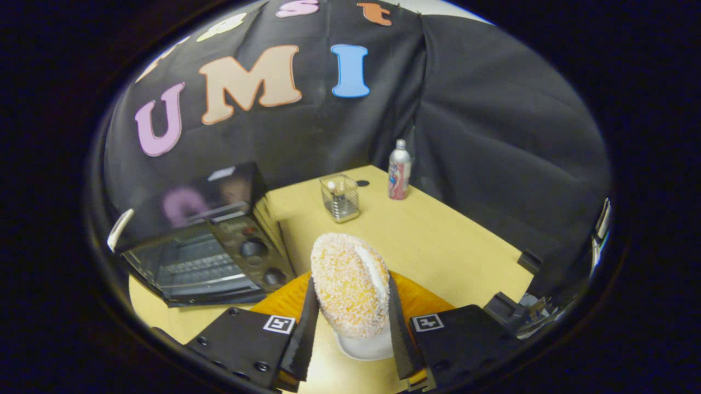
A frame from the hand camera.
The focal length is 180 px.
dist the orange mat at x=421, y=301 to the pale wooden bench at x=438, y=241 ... 323 mm
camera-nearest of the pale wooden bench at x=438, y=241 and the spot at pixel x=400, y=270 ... the spot at pixel x=400, y=270
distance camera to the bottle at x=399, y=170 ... 465 mm
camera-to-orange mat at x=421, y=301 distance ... 85 mm
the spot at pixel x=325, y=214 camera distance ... 465 mm
